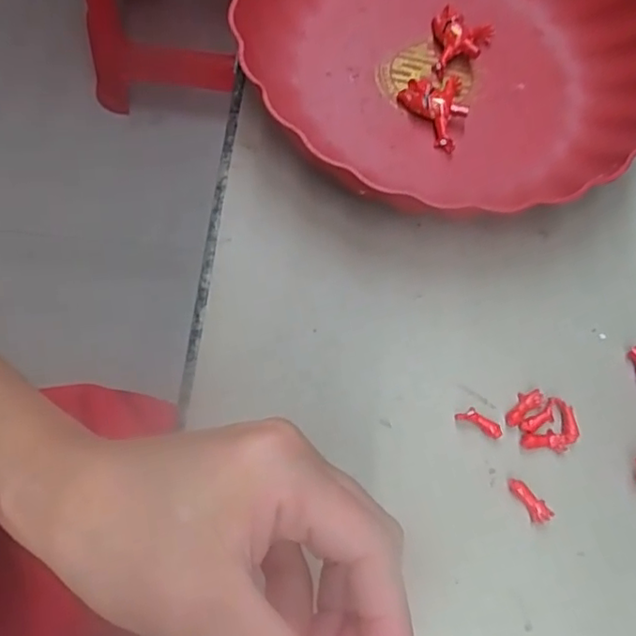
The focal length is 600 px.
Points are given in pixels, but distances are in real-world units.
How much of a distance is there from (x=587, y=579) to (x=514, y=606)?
0.038 m

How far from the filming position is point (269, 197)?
1.083 feet

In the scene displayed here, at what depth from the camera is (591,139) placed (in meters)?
0.349

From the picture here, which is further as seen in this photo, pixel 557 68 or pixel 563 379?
pixel 557 68

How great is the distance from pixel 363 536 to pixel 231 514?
0.125 ft

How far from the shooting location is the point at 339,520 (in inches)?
6.68

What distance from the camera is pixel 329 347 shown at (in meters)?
0.313

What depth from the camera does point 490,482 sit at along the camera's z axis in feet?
0.961

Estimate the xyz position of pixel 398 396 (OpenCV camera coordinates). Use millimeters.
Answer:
(41, 40, 306)

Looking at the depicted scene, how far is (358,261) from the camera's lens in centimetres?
32.4

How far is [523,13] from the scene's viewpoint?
1.310 ft

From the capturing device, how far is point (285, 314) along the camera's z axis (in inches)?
12.37

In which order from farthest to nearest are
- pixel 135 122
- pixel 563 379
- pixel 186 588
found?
pixel 135 122
pixel 563 379
pixel 186 588

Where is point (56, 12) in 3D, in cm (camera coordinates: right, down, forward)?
(-55.1, -64.4, 126.7)

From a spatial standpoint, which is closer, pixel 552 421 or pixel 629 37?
pixel 552 421

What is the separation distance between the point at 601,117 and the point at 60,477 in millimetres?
342

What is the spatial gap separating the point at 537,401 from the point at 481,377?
2.9cm

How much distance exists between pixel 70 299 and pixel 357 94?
0.871 meters

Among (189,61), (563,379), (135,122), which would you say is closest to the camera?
(563,379)

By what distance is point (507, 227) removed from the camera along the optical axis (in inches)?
13.43

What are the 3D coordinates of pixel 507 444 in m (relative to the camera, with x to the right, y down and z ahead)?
(0.095, 0.063, 0.301)

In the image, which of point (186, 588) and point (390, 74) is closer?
point (186, 588)

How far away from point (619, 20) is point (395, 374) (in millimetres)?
256
